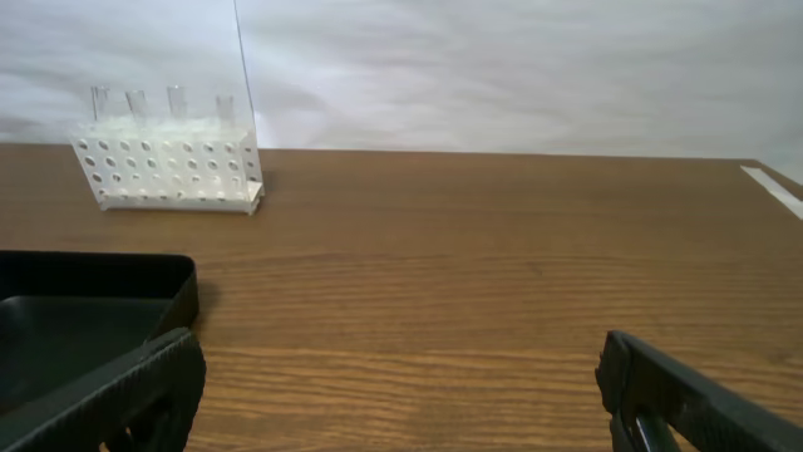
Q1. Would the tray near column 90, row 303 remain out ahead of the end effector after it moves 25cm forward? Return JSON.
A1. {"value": false}

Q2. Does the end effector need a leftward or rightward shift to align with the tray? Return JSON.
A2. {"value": "left"}

